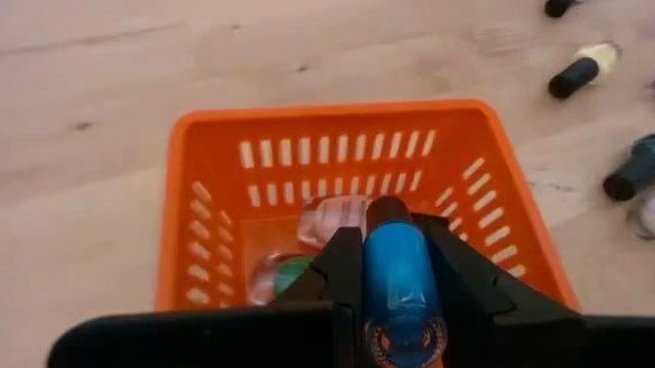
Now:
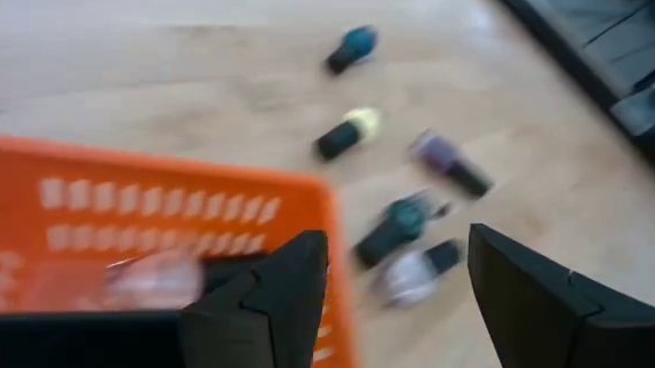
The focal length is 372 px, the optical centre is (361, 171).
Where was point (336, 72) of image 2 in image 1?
[557, 14]
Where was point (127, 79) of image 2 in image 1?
[381, 38]
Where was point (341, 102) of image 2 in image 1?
[566, 43]
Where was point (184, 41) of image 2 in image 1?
[416, 2]
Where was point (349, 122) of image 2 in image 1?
[585, 58]
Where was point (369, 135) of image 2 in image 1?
[605, 72]
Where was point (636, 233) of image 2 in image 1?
out of view
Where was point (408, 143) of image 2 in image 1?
[647, 81]
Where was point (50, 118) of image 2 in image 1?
[338, 71]
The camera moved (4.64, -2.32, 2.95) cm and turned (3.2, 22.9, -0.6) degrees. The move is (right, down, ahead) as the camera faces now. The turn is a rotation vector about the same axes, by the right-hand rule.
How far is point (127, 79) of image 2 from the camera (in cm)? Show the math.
In image 1: (381, 38)
Lens distortion: small
Without the rotation = (381, 38) rotated by (-3.2, -22.9, 0.6) degrees = (229, 53)
Parallax in x = 229 - 127 = 102 px
Pixels from centre = 229 - 361 = -132 px
Depth = (focal length × move right - pixels from centre × move ahead) / parallax = (372 × 4.64 - (-132) × 2.95) / 102 = (1726.08 - (-389.4)) / 102 = 2115.48 / 102 = 20.7 cm
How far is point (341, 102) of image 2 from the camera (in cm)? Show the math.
In image 1: (566, 43)
Lens distortion: small
Without the rotation = (566, 43) rotated by (-3.2, -22.9, 0.6) degrees = (399, 81)
Parallax in x = 399 - 341 = 58 px
Pixels from centre = 399 - 361 = 38 px
Depth = (focal length × move right - pixels from centre × move ahead) / parallax = (372 × 4.64 - 38 × 2.95) / 58 = (1726.08 - 112.1) / 58 = 1613.98 / 58 = 27.8 cm
